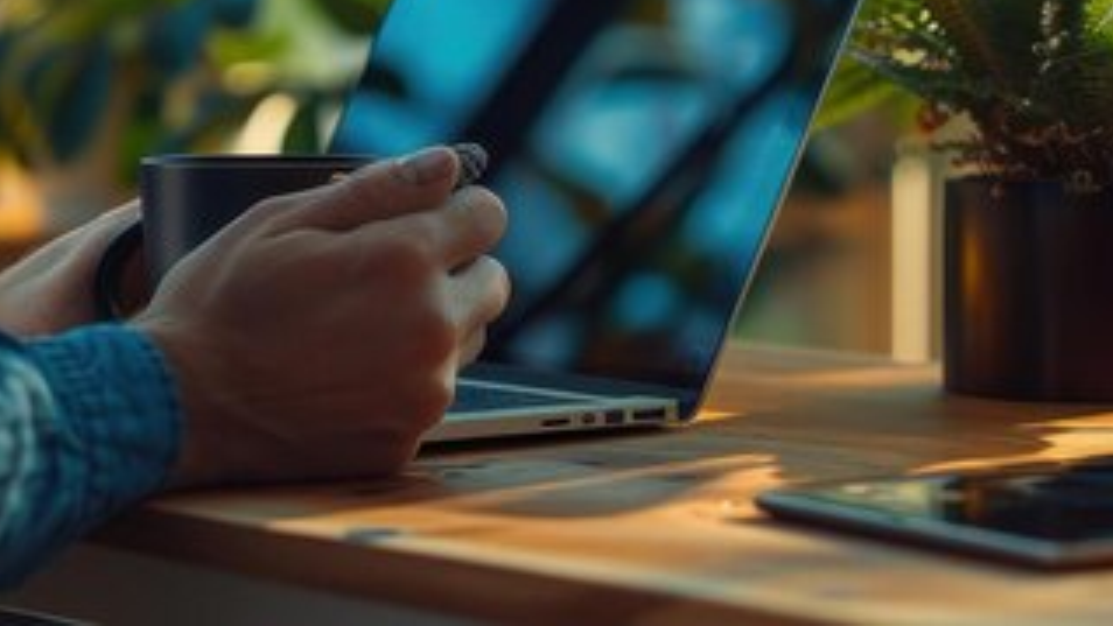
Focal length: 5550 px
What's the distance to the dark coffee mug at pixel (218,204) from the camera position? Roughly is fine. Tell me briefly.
6 ft.

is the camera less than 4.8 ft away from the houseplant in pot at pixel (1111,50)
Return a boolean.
false

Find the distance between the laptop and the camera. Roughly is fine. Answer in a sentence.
The camera is 7 ft from the laptop.

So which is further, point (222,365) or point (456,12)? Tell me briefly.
Farther: point (456,12)

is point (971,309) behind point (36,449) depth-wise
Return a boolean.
true

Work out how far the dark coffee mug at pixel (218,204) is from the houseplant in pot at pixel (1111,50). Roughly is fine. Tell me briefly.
Looks like 1 ft.

